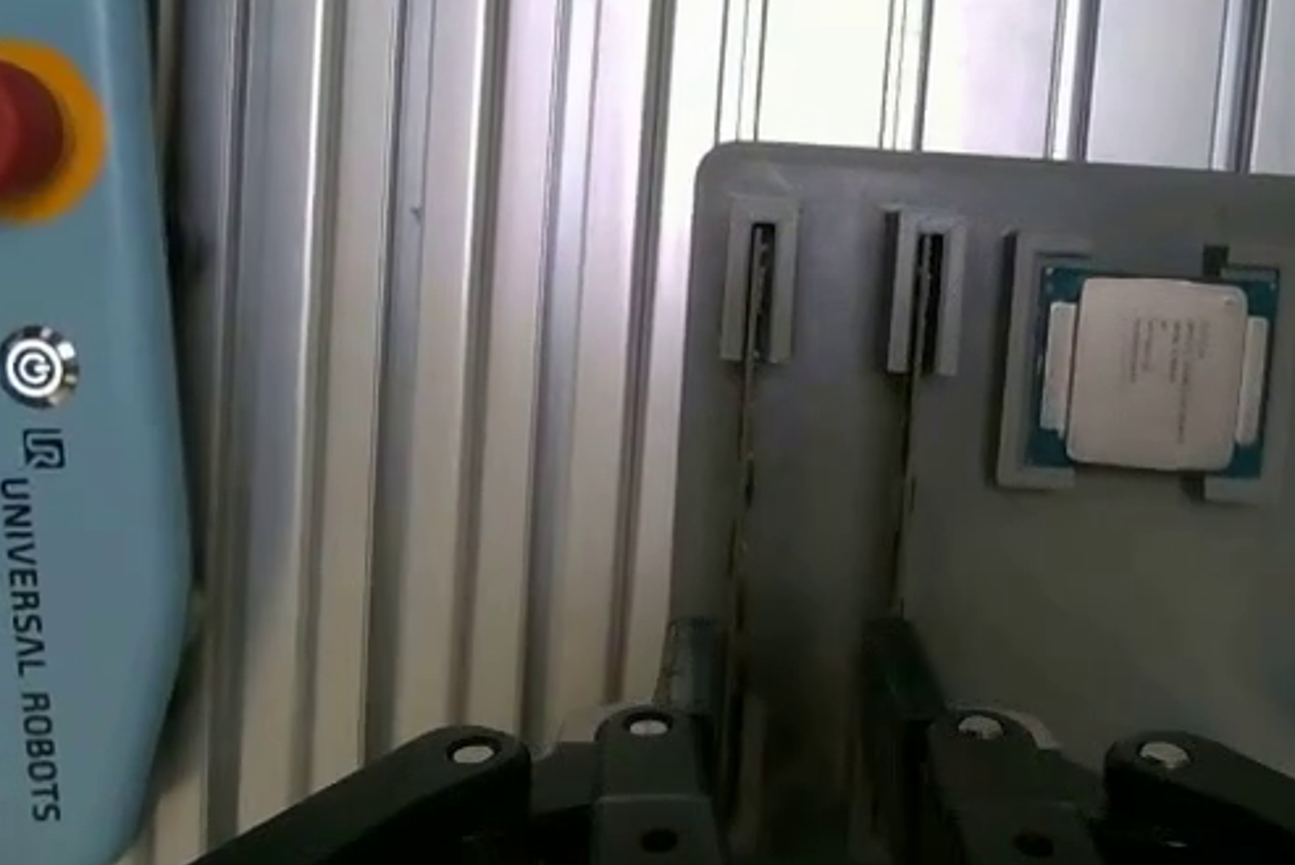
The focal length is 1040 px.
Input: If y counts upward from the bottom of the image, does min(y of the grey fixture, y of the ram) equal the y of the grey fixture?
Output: yes
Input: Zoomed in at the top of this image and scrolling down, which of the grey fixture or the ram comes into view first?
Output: the ram
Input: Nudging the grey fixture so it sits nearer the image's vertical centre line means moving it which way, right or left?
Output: left
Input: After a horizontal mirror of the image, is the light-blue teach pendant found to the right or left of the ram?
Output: right
